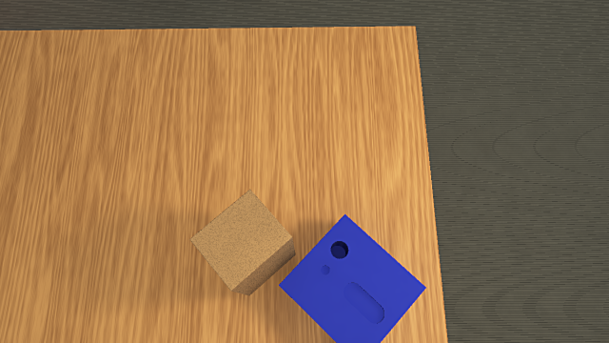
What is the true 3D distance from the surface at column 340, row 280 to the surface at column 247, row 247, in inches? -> 7
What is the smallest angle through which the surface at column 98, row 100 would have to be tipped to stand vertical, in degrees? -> 90
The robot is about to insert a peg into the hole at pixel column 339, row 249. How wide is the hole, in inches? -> 1
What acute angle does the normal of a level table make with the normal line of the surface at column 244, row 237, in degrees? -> 0
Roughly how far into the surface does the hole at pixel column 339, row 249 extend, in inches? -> 2
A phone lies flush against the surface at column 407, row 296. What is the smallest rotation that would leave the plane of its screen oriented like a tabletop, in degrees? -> 0
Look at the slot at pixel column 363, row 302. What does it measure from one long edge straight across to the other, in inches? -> 1
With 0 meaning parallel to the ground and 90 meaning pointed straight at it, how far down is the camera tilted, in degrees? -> 72
